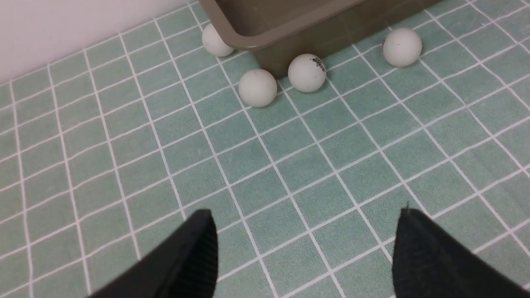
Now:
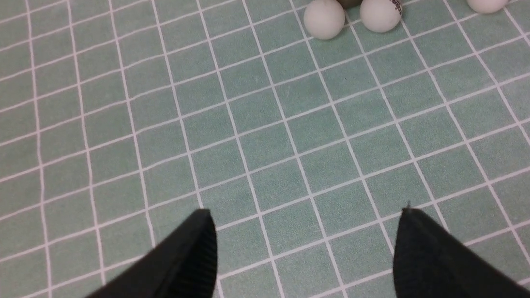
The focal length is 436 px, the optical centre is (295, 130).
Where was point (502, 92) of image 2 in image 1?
[429, 132]
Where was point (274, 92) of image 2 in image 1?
[217, 161]
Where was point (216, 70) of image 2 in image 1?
[159, 148]
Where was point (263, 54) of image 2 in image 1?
[204, 128]
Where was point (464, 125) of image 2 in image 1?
[399, 166]
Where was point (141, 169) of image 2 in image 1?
[84, 256]
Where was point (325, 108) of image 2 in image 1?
[267, 169]
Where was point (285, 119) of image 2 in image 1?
[229, 185]
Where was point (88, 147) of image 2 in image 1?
[29, 242]
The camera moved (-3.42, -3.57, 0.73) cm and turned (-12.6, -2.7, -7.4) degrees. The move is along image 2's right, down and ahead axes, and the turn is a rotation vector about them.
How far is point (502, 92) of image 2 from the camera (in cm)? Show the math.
In image 1: (429, 132)
Lens distortion: small
With the camera's turn undone = (429, 132) rotated by (12.6, 2.7, 7.4) degrees = (460, 54)
Disparity in x = 460 - 502 = -42 px
Pixels from centre = 460 - 295 = 165 px
Depth = (focal length * move right - pixels from centre * move ahead) / disparity = (436 * (-3.42) - 165 * 0.73) / (-42) = (-1491.12 - 120.45) / (-42) = -1611.57 / (-42) = 38.4 cm
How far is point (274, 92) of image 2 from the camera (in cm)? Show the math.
In image 1: (217, 161)
Lens distortion: small
With the camera's turn undone = (217, 161) rotated by (12.6, 2.7, 7.4) degrees = (240, 56)
Disparity in y = 56 - 92 = -36 px
Pixels from centre = 56 - 130 = -74 px
Depth = (focal length * move down - pixels from centre * move ahead) / disparity = (436 * (-3.57) - (-74) * 0.73) / (-36) = (-1556.52 - (-54.02)) / (-36) = -1502.5 / (-36) = 41.7 cm
